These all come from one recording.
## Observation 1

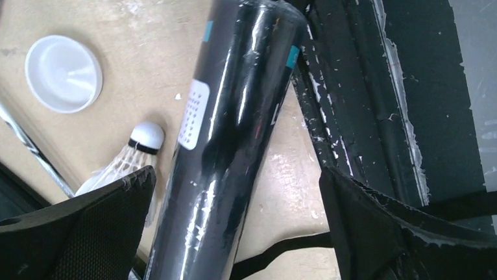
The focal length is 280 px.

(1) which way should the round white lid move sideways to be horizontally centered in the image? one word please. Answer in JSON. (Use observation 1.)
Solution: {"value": "right"}
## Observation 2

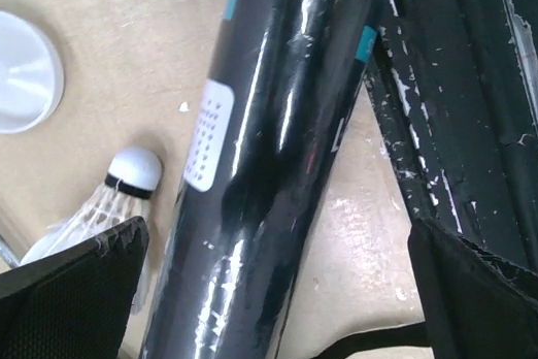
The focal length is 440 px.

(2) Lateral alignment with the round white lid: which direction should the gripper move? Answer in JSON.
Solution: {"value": "left"}
